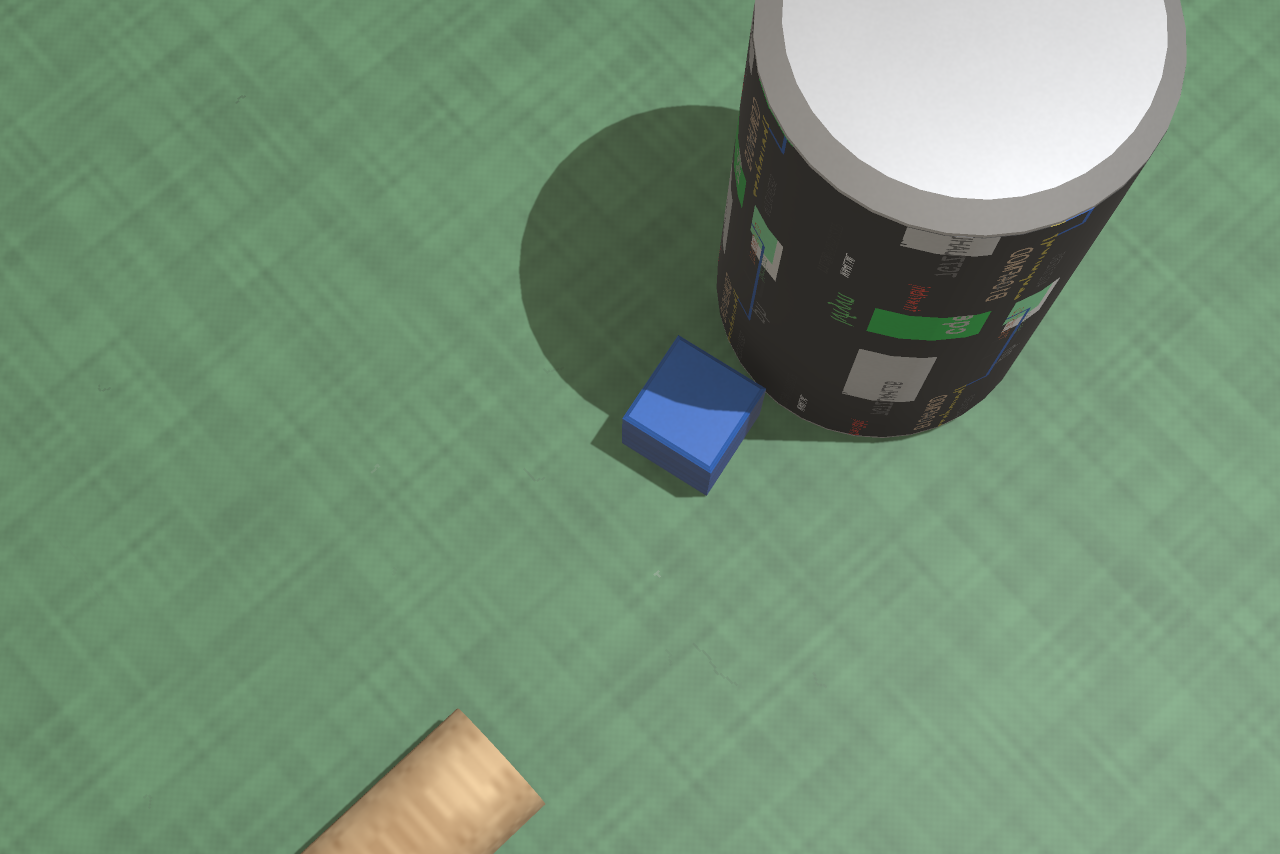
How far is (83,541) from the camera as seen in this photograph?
38.6 cm

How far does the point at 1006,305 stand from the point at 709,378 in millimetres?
77

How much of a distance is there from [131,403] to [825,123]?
0.180 metres

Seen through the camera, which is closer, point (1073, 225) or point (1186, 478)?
point (1073, 225)

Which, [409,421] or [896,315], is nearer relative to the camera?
[896,315]

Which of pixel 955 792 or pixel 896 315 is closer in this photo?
pixel 896 315

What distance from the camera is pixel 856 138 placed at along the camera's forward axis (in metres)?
0.279

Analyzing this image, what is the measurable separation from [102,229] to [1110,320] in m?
0.215

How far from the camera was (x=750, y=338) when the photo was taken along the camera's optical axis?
37.4 cm

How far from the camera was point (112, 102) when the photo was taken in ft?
1.353

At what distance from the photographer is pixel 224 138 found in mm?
410

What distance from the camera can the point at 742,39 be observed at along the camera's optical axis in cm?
41.8

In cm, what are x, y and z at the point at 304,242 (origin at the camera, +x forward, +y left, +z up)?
(40.4, 7.1, 3.9)

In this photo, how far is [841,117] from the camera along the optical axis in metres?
0.280

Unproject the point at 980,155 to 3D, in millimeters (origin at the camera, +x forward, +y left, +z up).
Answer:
(279, -50, 40)

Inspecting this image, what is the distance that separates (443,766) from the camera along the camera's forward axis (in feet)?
1.150

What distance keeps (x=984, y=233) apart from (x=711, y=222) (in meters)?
0.132
